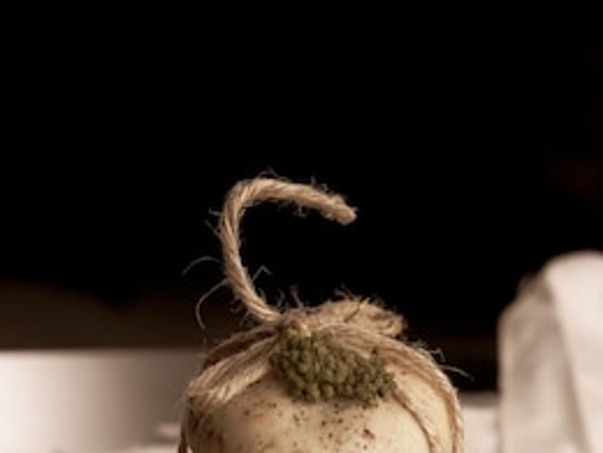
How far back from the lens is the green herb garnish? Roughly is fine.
It's roughly 66 cm from the lens.

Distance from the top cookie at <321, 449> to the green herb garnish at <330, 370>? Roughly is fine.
About 2 cm, straight-line.

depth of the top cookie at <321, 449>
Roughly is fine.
I'd estimate 66 cm.

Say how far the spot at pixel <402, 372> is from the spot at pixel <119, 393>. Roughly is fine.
31 cm or so.

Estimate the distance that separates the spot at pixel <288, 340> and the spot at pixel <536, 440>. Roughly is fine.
Estimated: 31 cm.

